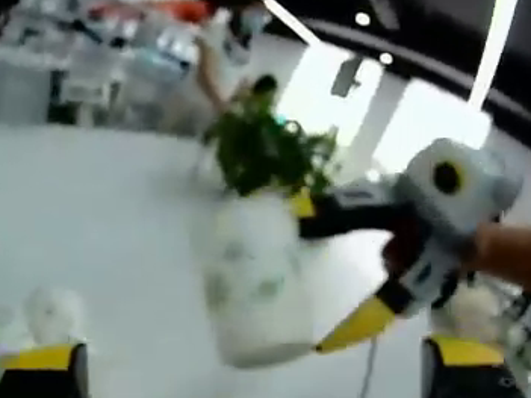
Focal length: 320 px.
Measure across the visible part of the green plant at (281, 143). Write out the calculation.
Actual span ≈ 30.9 cm
Opposite edges: (216, 147), (335, 140)
Span in pixels = √((335 - 216)² + (147 - 140)²) = 119 px
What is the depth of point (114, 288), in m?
0.417
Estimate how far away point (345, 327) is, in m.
0.168
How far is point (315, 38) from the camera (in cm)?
558.4
